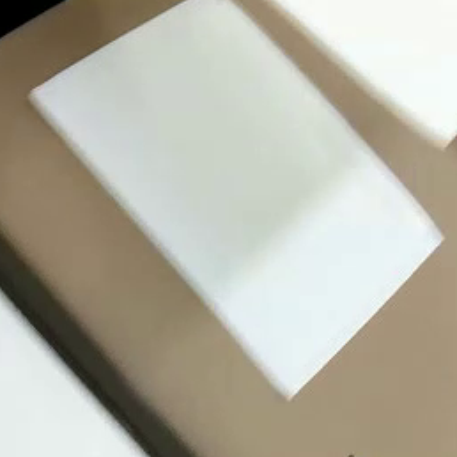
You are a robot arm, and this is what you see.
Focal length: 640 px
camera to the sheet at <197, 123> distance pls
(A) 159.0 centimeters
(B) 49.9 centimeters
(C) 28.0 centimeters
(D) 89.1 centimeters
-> (B) 49.9 centimeters
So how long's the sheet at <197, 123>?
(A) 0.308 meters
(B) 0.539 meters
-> (A) 0.308 meters
